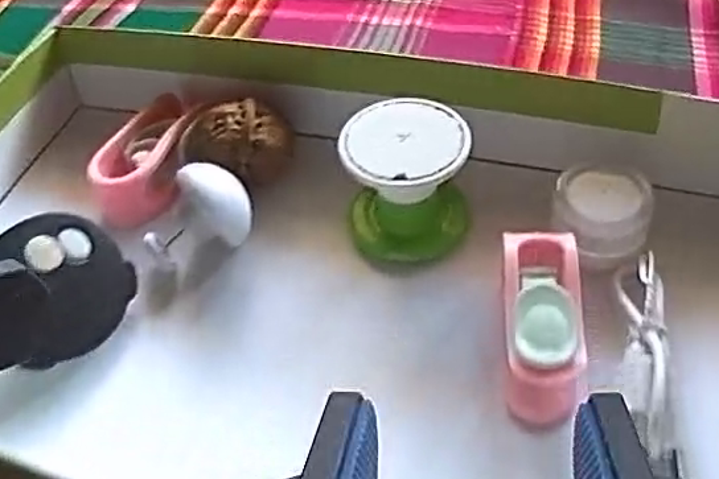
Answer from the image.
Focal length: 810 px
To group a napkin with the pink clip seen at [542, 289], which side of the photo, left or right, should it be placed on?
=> right
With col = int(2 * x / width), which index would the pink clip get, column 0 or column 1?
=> column 1
